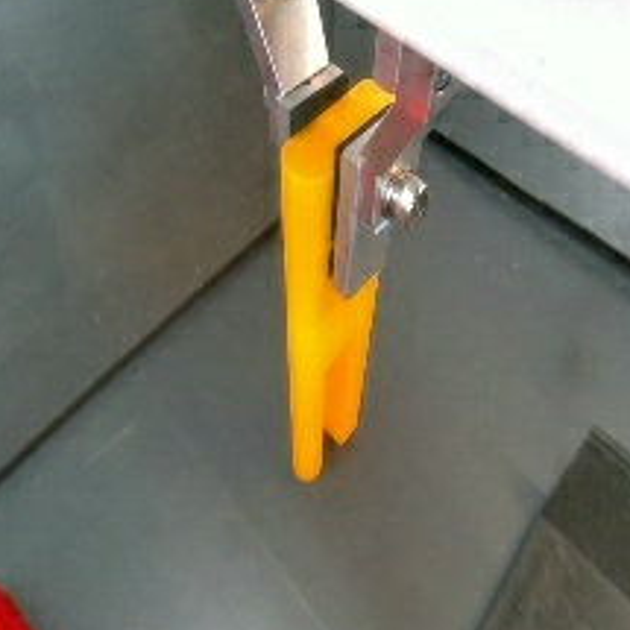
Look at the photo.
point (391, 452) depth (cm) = 24.5
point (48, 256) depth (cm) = 24.4
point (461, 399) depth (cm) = 25.9
